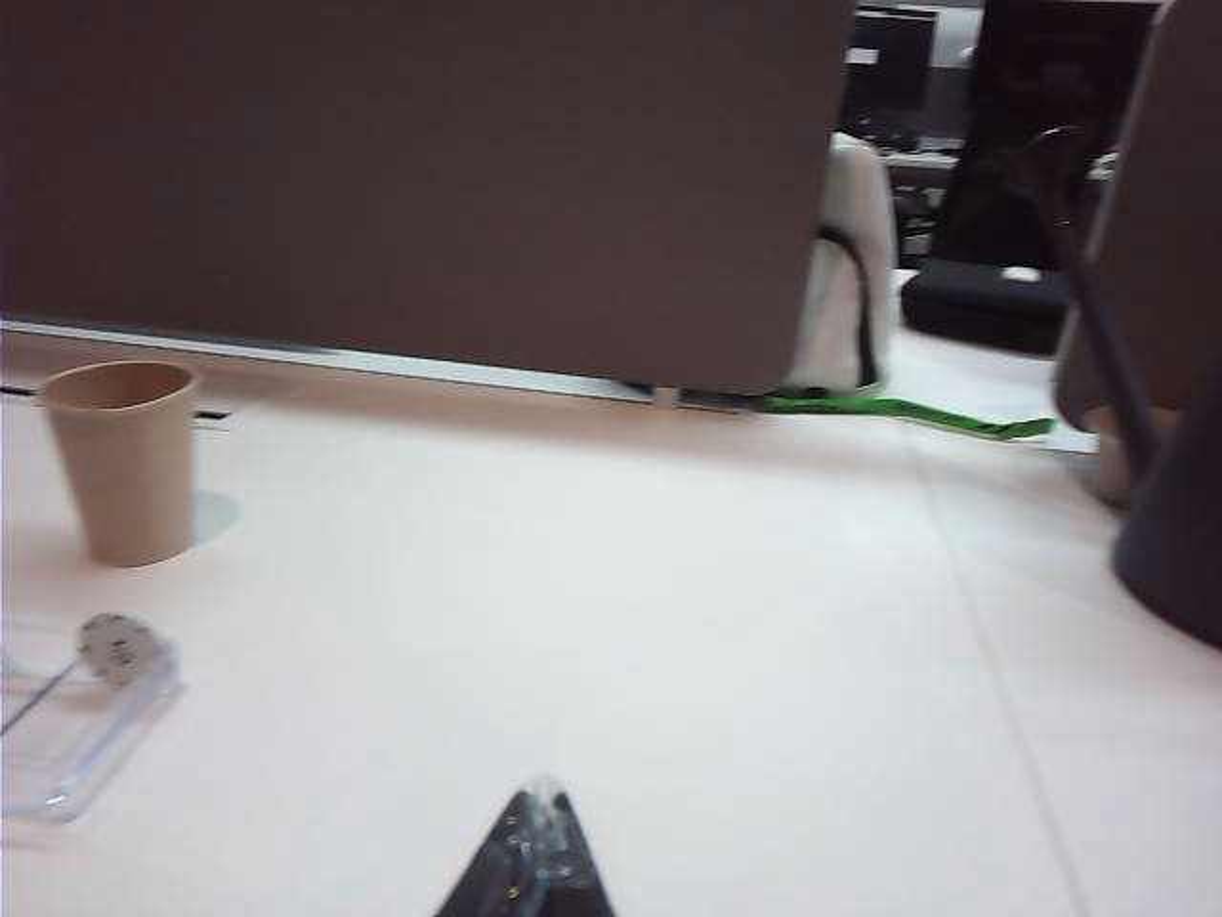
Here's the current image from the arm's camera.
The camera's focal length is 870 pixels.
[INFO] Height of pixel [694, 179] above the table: 7.2 inches
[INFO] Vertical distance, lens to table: 10.1 inches
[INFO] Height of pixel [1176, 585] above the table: 0.8 inches
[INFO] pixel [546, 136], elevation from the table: 8.1 inches
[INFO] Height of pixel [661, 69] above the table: 10.1 inches
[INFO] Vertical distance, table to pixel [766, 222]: 6.2 inches
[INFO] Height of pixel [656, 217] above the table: 6.1 inches
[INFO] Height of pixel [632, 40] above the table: 10.8 inches
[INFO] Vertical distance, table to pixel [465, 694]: 0.0 inches
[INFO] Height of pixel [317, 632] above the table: 0.0 inches
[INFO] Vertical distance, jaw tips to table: 7.2 inches
